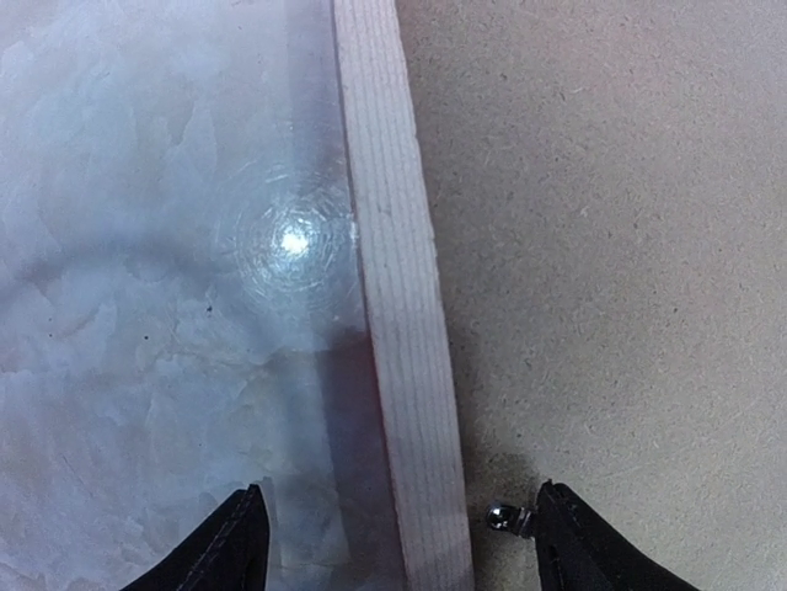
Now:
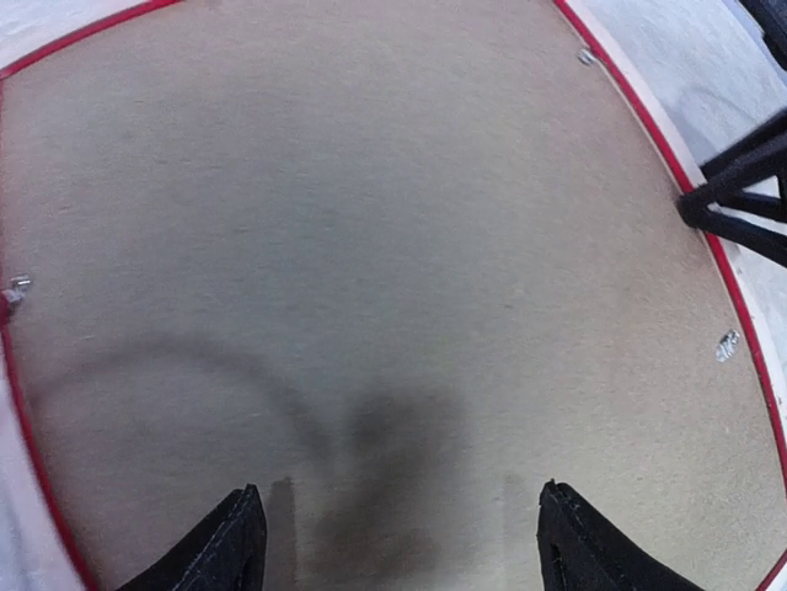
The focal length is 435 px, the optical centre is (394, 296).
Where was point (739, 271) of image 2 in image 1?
out of view
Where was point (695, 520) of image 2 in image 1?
out of view
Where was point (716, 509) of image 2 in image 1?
out of view
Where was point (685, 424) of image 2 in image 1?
out of view
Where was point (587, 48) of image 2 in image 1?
out of view
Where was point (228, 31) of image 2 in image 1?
out of view
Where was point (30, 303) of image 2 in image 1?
out of view
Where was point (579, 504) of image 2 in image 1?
on the gripper
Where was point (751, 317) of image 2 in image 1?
out of view
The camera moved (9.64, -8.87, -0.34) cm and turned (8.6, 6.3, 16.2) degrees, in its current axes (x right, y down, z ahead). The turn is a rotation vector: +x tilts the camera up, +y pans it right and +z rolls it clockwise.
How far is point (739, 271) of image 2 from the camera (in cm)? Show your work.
Match in image 1: out of view, so can't triangulate
Estimated depth ≈ 18.6 cm
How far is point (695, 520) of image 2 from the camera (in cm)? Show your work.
Match in image 1: out of view, so can't triangulate
Estimated depth ≈ 14.7 cm
